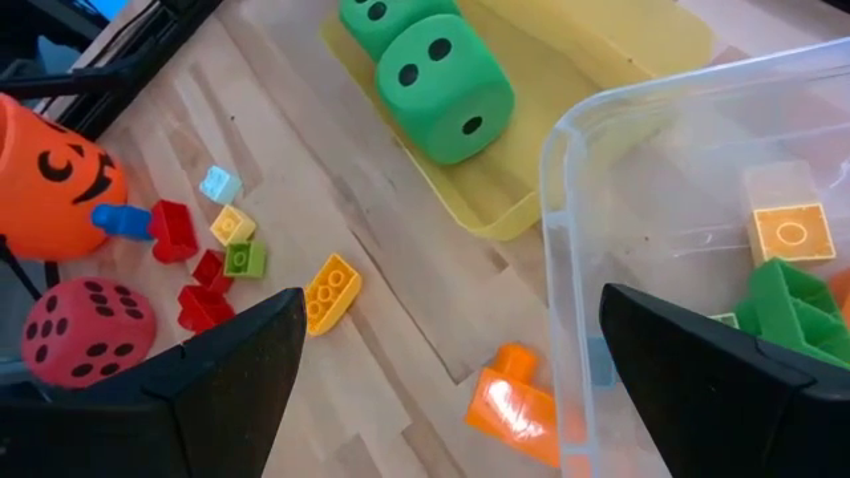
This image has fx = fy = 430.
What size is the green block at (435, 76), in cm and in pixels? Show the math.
Physical size ≈ 10.4 cm
Edge pixels: (402, 32), (487, 144)
Size in pixels = √((487 - 402)² + (144 - 32)²) = 141 px
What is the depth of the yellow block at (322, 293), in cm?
37.1
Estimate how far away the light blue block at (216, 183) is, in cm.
45.5
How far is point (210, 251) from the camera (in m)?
0.42
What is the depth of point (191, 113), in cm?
52.9
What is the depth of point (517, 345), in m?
0.29
